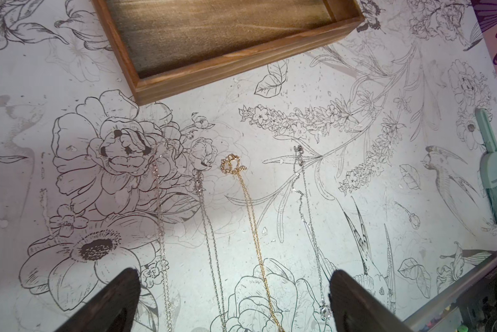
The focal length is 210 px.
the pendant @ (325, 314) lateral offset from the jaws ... right 9.8 cm
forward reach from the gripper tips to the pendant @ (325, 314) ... 7.4 cm
